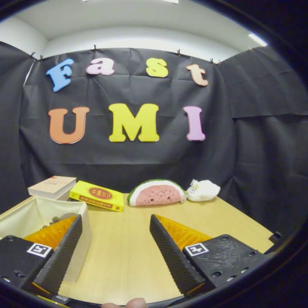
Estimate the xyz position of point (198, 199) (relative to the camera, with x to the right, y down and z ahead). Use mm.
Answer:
(275, 298, 734)

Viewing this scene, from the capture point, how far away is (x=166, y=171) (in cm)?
102.1

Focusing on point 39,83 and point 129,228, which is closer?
point 129,228

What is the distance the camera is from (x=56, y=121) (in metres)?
0.82

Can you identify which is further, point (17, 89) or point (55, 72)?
point (55, 72)

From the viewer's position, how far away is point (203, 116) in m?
1.06

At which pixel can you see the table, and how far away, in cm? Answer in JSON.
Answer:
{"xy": [124, 256], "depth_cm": 27.4}

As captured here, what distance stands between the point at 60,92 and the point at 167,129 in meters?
0.92

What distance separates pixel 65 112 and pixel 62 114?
0.083ft

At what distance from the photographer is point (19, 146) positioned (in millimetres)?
688

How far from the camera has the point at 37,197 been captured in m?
0.30

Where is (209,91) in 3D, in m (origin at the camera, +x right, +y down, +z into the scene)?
(0.548, -0.633, 1.052)

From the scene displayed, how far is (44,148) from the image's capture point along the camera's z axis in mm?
790

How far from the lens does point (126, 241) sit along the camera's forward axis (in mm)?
358

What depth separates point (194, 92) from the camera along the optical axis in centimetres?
104.0

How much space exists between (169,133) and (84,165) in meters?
0.67

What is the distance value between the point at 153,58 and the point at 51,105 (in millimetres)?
990

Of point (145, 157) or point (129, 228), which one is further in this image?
point (145, 157)
